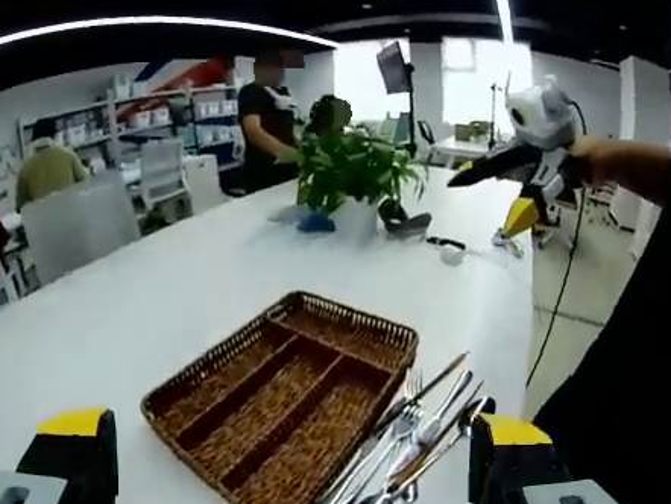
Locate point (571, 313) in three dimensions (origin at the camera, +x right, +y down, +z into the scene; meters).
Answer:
(1.579, 0.380, 1.672)

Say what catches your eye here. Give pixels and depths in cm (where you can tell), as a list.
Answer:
- table [97, 322]: 56.3 cm
- potted green plant [349, 169]: 81.1 cm
- brown wicker cutlery basket [207, 466]

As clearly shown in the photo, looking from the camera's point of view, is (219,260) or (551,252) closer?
(219,260)

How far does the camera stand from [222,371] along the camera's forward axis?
46.3 centimetres

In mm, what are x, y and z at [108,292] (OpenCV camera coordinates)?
(-590, 103, 682)

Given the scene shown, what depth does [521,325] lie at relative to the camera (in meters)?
0.548

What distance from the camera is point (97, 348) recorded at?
0.486 metres

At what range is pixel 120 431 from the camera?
33.1 centimetres

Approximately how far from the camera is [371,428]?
1.204 feet

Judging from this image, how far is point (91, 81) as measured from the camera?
3.563 m

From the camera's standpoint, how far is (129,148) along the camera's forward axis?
4384mm

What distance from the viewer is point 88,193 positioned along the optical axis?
94.0 cm

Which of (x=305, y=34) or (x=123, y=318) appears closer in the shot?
(x=123, y=318)

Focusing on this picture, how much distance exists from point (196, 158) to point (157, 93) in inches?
108.84

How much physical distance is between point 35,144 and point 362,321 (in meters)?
2.429

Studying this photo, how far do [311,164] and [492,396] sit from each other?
705 millimetres

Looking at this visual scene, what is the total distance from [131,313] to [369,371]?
53.2 cm

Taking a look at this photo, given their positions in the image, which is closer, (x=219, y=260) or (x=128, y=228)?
(x=219, y=260)
